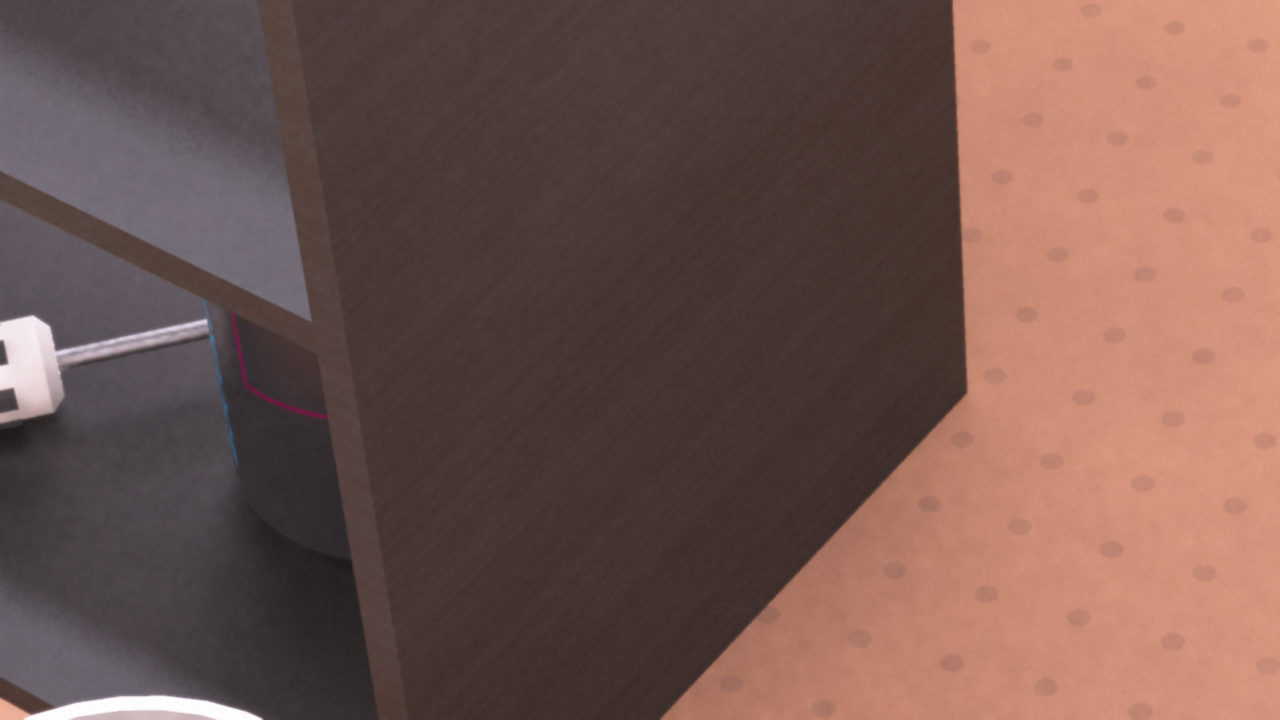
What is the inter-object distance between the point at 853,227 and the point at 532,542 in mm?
104

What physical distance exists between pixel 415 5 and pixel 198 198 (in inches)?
2.85

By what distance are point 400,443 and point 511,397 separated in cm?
3.3

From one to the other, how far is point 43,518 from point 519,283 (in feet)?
0.63

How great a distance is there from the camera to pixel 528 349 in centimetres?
87.4

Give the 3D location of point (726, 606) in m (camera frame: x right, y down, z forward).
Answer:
(0.018, 0.050, 0.979)

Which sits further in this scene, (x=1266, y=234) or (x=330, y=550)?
(x=1266, y=234)

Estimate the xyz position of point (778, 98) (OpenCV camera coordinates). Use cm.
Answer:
(2.6, -4.9, 91.5)

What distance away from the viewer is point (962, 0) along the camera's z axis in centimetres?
112.7

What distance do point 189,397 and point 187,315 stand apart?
0.03m

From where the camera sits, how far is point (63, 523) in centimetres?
101.6

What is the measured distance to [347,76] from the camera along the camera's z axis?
791mm

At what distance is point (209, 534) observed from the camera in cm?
101.0

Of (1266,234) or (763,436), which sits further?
(1266,234)

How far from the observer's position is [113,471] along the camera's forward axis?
1026 millimetres

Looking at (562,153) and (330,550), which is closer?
(562,153)

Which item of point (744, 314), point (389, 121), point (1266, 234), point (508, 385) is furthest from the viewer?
point (1266, 234)

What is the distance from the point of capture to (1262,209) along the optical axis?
1069 millimetres

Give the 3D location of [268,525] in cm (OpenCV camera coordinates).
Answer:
(-7.8, 3.5, 101.1)

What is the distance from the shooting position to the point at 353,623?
3.245 ft

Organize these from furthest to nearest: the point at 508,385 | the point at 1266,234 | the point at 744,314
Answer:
the point at 1266,234
the point at 744,314
the point at 508,385

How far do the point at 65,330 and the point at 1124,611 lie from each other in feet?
0.80

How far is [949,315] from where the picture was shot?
1012mm
